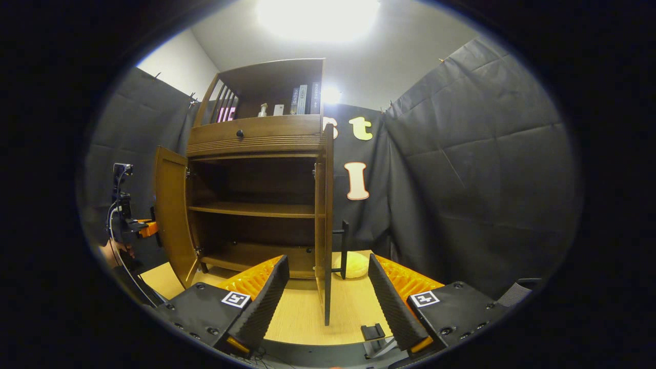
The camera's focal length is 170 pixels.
the shoe cabinet at (256, 139) depth value - 0.50 m.
distance to point (237, 105) minus distance to point (445, 157) - 0.15 m.
point-to-point distance the yellow ball at (356, 264)–the shoe cabinet at (256, 139) - 0.72 m.
the yellow ball at (356, 264) depth value - 0.67 m.
real distance point (391, 118) to point (378, 199) - 0.80 m.
